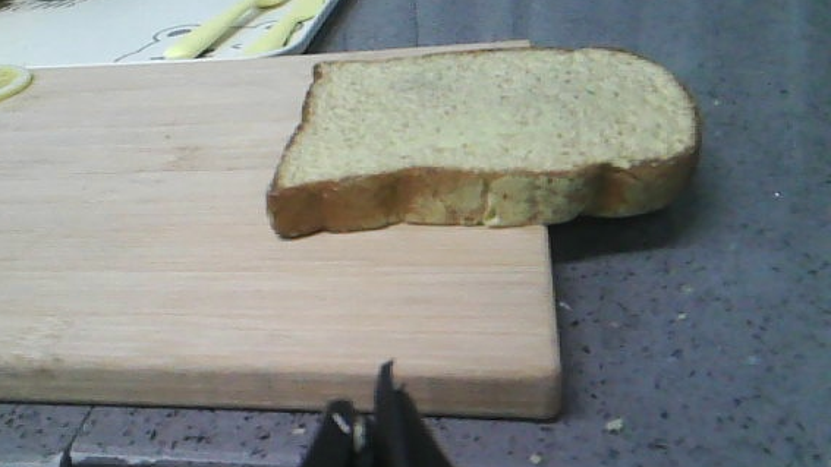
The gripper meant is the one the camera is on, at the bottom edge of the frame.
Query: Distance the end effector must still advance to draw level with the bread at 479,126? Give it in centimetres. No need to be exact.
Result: 15 cm.
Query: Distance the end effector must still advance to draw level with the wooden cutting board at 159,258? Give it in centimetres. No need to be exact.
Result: 12 cm.
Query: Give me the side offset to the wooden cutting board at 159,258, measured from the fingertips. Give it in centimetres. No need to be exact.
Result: Roughly 7 cm to the left for the wooden cutting board at 159,258.
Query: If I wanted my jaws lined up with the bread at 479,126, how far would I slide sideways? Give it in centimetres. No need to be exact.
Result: Approximately 4 cm to the right.
